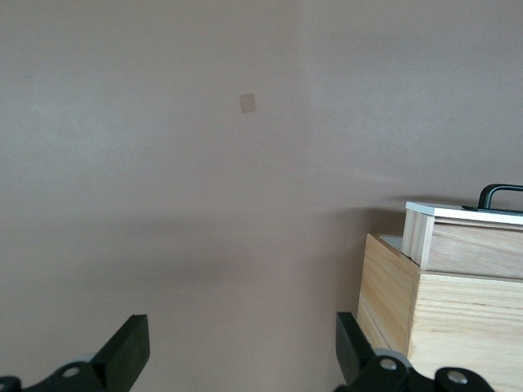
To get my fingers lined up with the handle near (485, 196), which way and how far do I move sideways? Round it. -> About 27 cm right, I think.
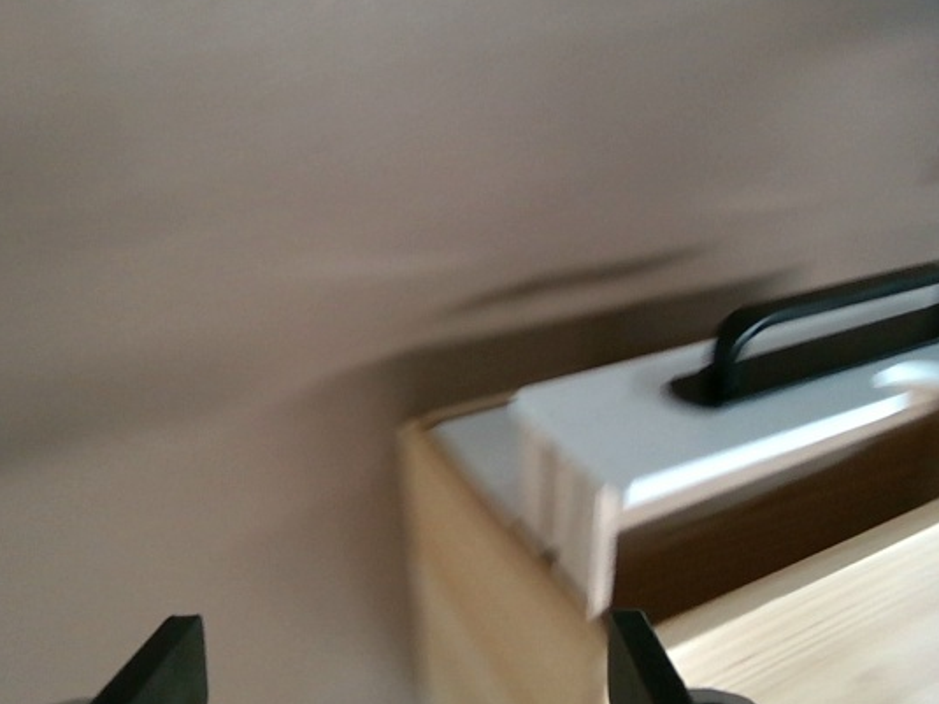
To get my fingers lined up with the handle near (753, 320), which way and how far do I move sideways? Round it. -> About 13 cm right, I think.
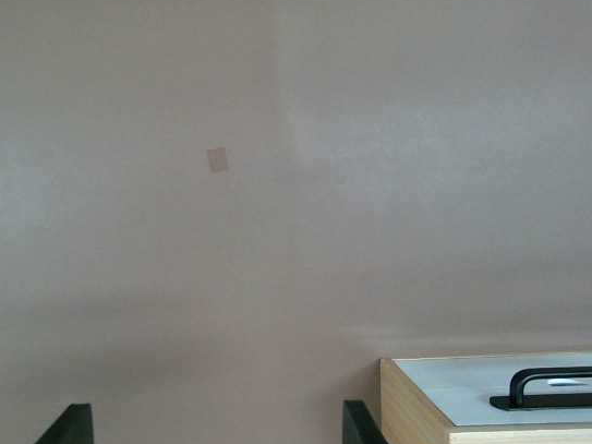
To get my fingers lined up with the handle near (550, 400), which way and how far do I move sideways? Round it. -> About 30 cm right, I think.
